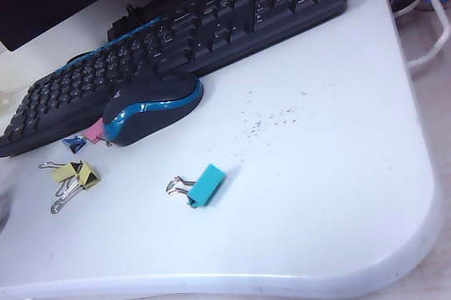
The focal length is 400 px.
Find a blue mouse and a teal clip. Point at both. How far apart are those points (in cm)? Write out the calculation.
Blue mouse: pixel (143, 107), depth ~ 33.9 cm
Teal clip: pixel (210, 179), depth ~ 24.7 cm
Difference across the image ~ 8.2 cm
Depth difference = 33.9 - 24.7 = 9.2 cm
Total distance = sqrt(difference across the image**2 + depth difference**2) = sqrt(8.2**2 + 9.2**2) = 12.3 cm
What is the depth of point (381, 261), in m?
0.17
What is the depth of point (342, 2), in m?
0.33
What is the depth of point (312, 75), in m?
0.29
